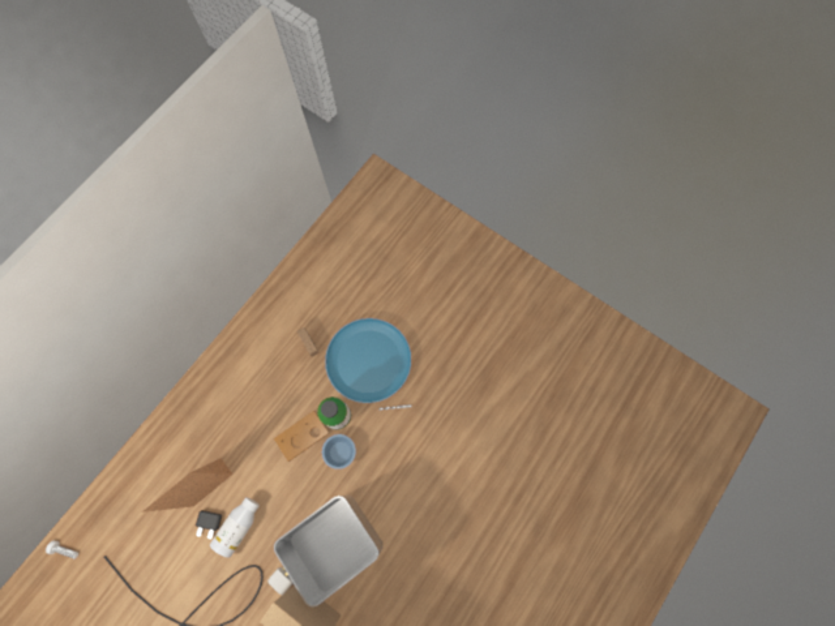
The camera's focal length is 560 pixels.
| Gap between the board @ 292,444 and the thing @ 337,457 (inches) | 0.6 |
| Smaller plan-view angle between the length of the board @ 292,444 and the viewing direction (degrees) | 56 |
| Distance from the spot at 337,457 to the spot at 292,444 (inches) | 3.6 |
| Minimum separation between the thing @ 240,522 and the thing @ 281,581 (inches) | 3.2 |
